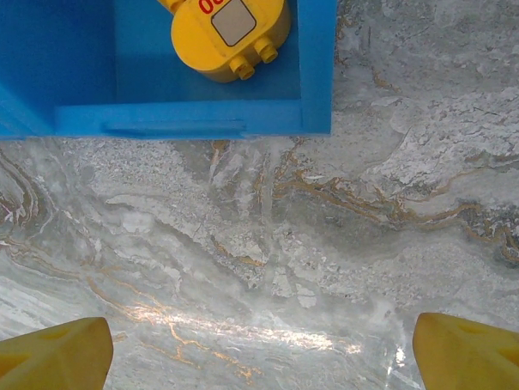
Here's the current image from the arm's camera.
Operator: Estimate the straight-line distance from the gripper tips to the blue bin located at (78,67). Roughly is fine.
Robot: 18 centimetres
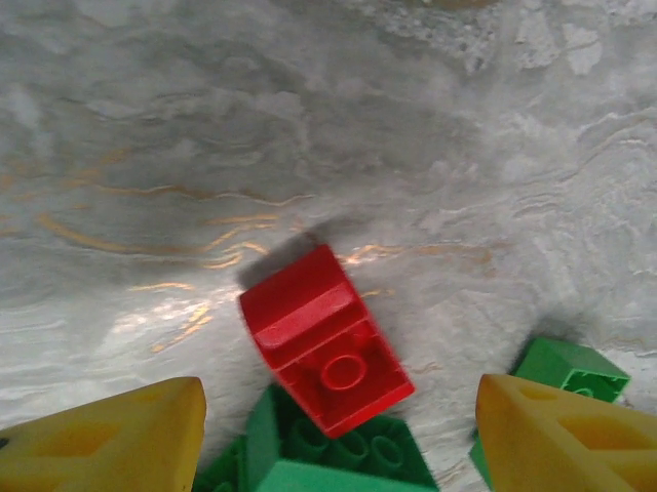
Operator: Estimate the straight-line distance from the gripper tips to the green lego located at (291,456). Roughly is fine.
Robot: 5 centimetres
